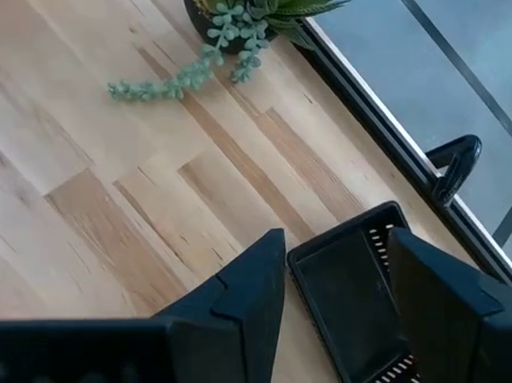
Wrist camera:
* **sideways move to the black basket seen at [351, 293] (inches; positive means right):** 1.3
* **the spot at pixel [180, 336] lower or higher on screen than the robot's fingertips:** lower
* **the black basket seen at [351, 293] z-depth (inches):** 14.1
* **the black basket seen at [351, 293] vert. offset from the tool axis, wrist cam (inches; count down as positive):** 6.8
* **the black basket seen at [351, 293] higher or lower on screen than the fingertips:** lower
